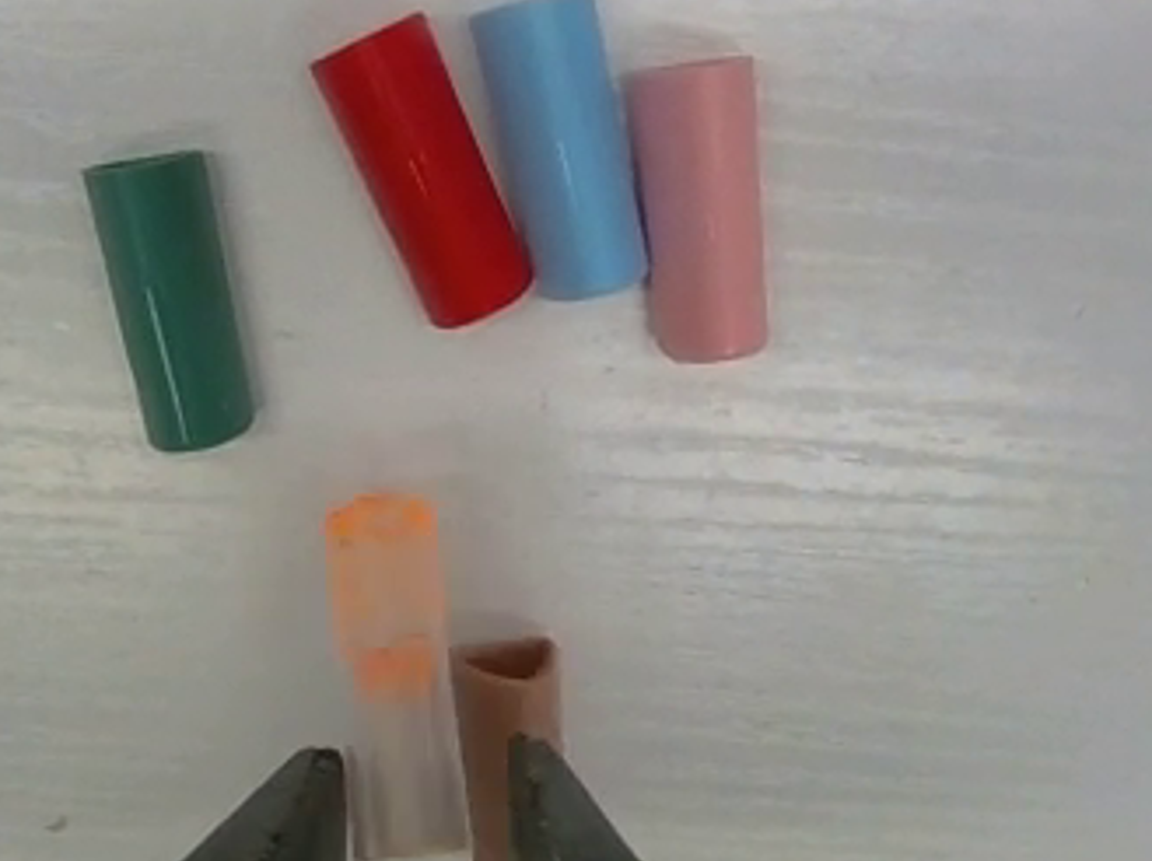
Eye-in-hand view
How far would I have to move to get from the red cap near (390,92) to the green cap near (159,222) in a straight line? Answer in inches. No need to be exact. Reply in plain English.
From the red cap near (390,92) to the green cap near (159,222) it is 1 inch.
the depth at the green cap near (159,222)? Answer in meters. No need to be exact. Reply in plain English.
The depth of the green cap near (159,222) is 0.14 meters.
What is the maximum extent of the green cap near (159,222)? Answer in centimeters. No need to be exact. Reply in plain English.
In real life, the green cap near (159,222) is about 3 centimeters long.
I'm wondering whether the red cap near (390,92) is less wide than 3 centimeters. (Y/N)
Y
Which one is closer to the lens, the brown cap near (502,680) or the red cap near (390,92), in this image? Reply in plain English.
Looking at the brown cap near (502,680) and the red cap near (390,92), the camera sits closer to the red cap.
